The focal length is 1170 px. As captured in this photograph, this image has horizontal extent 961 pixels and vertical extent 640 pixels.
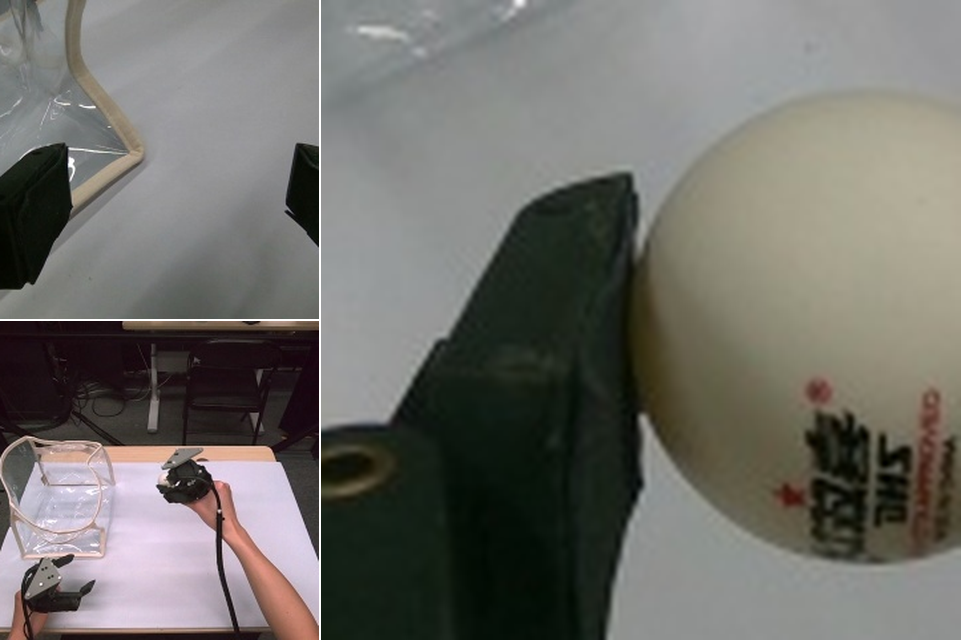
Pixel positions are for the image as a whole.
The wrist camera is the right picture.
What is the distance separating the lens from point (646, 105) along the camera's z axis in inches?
12.57

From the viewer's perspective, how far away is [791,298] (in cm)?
8.1

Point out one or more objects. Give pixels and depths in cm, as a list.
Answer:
- white ball (867, 331): 7.9 cm

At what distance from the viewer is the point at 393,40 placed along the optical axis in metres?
0.317

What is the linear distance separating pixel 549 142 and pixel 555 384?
244 mm

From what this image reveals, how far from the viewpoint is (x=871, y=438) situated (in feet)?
0.264

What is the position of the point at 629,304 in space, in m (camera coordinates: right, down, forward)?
(-0.001, -0.001, 0.093)

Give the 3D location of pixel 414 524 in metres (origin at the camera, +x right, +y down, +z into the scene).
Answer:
(-0.012, 0.011, 0.067)

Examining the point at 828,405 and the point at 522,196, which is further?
the point at 522,196

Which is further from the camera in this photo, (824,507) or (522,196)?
(522,196)

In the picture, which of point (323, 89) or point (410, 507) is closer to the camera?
point (410, 507)

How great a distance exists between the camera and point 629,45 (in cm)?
32.8

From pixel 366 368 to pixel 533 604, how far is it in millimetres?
207

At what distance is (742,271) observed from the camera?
0.084 metres

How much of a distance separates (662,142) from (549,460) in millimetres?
248

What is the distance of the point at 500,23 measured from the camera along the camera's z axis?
0.325m

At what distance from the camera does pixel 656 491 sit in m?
0.274
